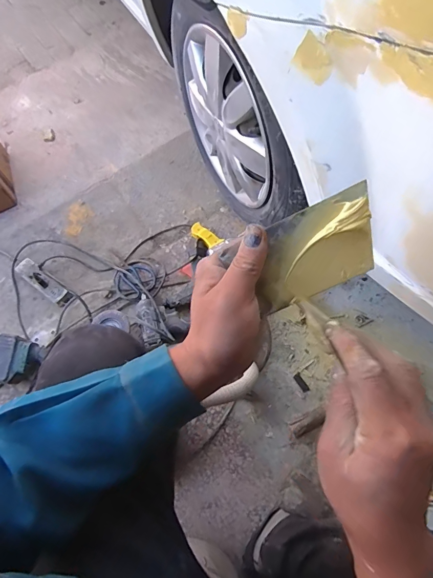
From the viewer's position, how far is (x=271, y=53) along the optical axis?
455mm

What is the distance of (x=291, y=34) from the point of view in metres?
0.42

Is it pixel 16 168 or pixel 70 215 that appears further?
pixel 16 168

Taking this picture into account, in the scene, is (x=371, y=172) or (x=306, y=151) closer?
(x=371, y=172)

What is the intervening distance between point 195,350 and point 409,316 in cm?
77.4

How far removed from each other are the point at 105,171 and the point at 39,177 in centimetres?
22.8

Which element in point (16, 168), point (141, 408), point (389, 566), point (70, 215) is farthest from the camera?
point (16, 168)

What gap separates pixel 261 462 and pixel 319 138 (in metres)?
0.69

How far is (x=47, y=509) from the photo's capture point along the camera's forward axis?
311mm

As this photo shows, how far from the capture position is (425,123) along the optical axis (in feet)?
1.17

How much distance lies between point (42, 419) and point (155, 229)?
80.2 cm

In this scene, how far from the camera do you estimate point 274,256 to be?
32.0cm

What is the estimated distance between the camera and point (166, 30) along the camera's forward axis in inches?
33.42

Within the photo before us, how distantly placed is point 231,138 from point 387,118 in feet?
1.43

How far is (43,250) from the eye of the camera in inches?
41.56

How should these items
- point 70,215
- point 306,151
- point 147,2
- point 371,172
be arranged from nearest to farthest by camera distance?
point 371,172 → point 306,151 → point 147,2 → point 70,215

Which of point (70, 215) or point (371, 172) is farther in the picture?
point (70, 215)

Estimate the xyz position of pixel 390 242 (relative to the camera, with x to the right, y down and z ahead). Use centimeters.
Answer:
(24.7, -6.6, 52.4)

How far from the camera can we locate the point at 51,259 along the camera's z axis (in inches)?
40.61

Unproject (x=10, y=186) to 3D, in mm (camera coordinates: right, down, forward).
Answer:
(-639, -319, 1143)

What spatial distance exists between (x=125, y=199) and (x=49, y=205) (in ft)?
0.78

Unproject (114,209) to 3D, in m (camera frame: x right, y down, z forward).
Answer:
(-0.303, -0.236, 1.098)

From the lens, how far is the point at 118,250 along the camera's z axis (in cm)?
104.6
